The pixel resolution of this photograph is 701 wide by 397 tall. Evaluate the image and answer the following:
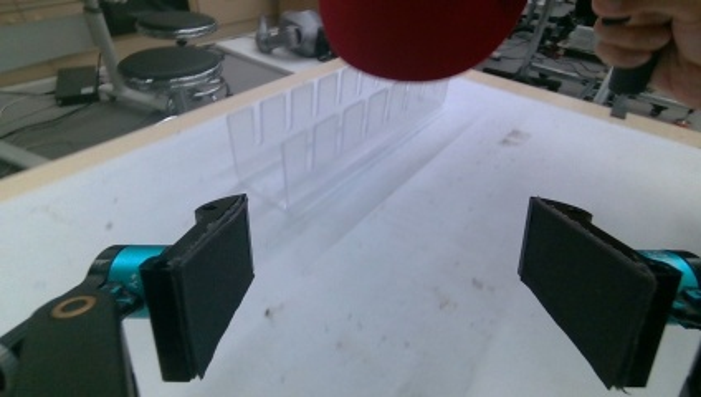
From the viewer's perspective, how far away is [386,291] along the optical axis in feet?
0.811

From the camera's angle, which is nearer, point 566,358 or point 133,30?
point 566,358

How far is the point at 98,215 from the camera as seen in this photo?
0.289 m

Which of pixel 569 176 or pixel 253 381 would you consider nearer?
pixel 253 381

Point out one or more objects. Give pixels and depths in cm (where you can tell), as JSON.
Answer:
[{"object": "cap", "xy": [417, 37], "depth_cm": 23.9}, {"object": "clear plastic rack", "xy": [331, 136]}]

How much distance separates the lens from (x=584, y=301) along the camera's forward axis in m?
0.076

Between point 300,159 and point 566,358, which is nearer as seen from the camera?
point 566,358

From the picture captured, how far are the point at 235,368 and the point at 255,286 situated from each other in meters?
0.056

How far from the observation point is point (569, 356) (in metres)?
0.218

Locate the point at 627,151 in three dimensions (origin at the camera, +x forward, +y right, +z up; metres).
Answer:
(0.422, 0.328, 0.056)

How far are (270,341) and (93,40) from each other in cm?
194.9

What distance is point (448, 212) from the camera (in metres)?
0.316

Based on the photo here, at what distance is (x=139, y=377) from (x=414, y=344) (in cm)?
15.6

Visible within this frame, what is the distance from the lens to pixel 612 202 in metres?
0.342

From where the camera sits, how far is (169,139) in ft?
1.252

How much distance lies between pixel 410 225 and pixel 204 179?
0.637 ft

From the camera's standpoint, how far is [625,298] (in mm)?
66

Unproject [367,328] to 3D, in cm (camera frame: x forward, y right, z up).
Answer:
(22.5, 1.1, -8.2)
